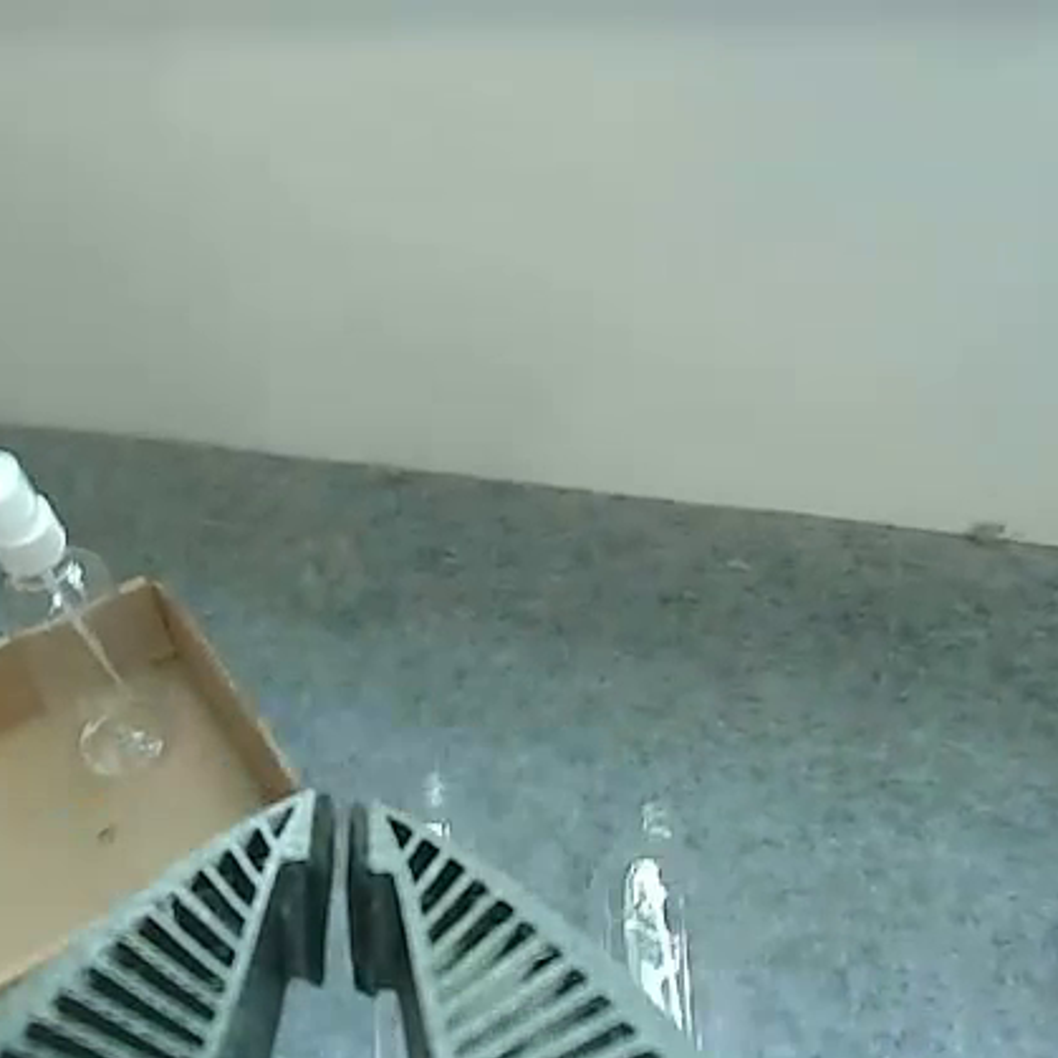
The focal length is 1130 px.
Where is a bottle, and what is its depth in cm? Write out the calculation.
Pixel: (56, 582)
Edges: (12, 627), (112, 593)
Span in the image = √((112 − 12)² + (627 − 593)²) = 106 px
Physical span ≈ 3.6 cm
Depth = focal length × physical span ÷ span in the image = 1130 × 3.6 ÷ 106 = 38.4 cm
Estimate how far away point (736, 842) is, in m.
0.380
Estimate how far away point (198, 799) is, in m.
0.425
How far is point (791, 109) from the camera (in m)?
0.376
